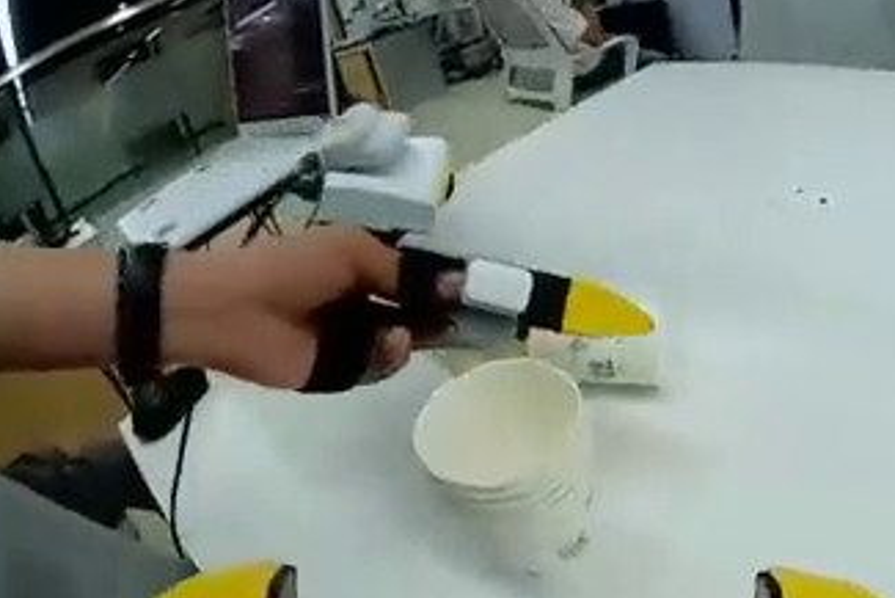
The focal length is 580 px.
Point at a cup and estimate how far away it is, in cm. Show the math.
Pixel: (502, 434)
Edges: (449, 500), (587, 431)
Apparent size = √((587 - 449)² + (500 - 431)²) = 154 px
Real size ≈ 6.5 cm
Distance from the camera = focal length · real size / apparent size = 580 · 6.5 / 154 = 24.5 cm
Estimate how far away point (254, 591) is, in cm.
8.9
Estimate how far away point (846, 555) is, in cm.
24.2
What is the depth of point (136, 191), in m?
4.723
